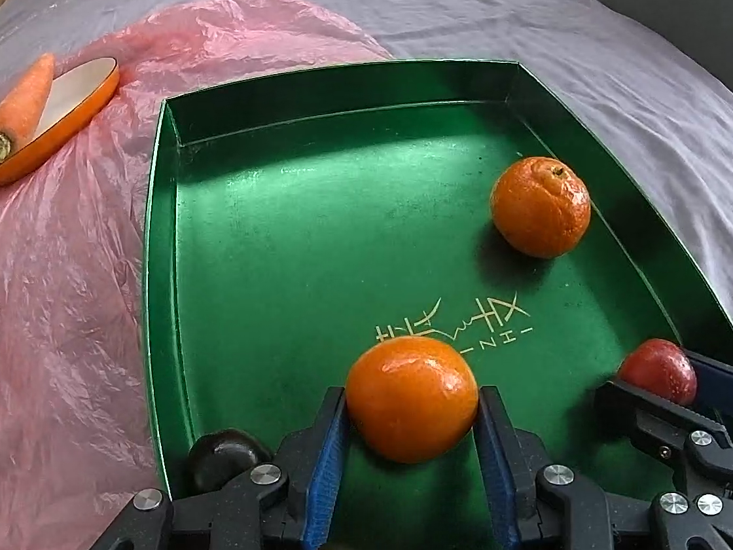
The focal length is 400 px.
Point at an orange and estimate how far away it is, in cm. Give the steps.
Location: (411, 391)
Edge pixels: (355, 426), (469, 368)
Span in the image = √((469 - 355)² + (426 - 368)²) = 128 px
Physical span ≈ 3.5 cm
Depth = focal length · physical span / span in the image = 400 · 3.5 / 128 = 10.9 cm
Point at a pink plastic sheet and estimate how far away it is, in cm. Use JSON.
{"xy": [63, 291], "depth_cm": 13.2}
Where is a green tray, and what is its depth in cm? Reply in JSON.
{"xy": [317, 220], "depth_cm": 17.0}
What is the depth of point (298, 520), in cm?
6.7
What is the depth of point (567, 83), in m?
0.273
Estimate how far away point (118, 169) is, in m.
0.173
